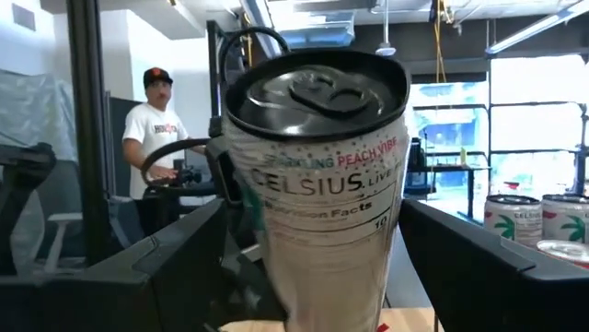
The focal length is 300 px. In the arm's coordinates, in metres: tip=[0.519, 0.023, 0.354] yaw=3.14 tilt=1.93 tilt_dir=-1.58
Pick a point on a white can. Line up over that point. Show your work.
White can: at (512, 211)
Going straight down, the gripper lands at: (322, 295)
Offset right in the picture ≈ 0.237 m
Offset up in the picture ≈ 0.225 m
Picture right, in the arm's axes = (cos(yaw), sin(yaw)) = (cos(3.14), sin(3.14)) = (-1.000, 0.002)
Picture up, in the arm's axes = (-sin(yaw), cos(yaw)) = (-0.002, -1.000)
Move = offset right × picture right + offset up × picture up = 0.237 × (-1.000, 0.002) + 0.225 × (-0.002, -1.000) = (-0.237, -0.225) m
New position = tip + move = (0.519, 0.023) + (-0.237, -0.225) = (0.282, -0.202) m
Distance to move = √((-0.237)² + (-0.225)²) = 0.327 m
Lined up before moving (within 0.02 m)? 0.327 ≥ 0.02, so no
